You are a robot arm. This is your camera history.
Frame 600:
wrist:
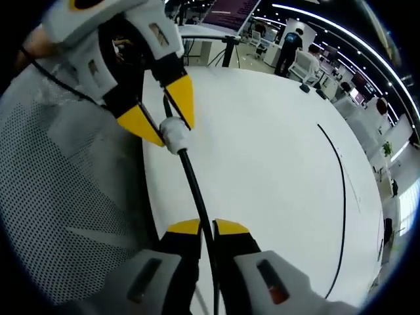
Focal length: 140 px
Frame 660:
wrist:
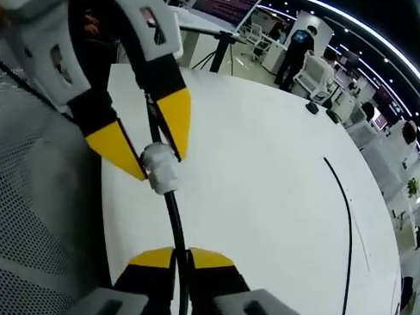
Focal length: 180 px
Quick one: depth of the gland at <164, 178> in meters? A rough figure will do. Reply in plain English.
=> The depth is 0.10 m.
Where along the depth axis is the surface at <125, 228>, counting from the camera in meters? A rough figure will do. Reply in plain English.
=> That's 0.18 m.
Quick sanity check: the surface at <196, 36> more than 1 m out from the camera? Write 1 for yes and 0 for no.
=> 1
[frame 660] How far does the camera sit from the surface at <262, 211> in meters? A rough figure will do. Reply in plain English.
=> Close to 0.27 m.
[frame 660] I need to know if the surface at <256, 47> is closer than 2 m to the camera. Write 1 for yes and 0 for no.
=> 0
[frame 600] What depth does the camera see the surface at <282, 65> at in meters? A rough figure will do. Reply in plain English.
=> Roughly 2.61 m.
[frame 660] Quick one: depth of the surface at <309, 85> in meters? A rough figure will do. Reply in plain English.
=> It's 2.31 m away.
